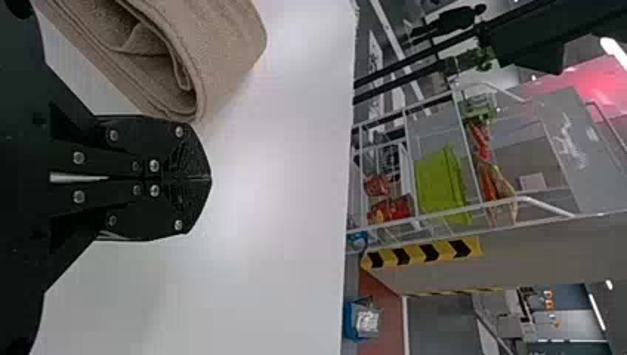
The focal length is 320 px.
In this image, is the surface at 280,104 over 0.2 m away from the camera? yes
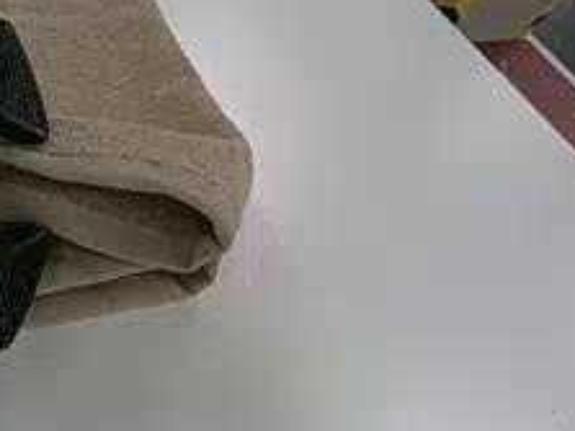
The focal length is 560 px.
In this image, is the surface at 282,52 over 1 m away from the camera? no
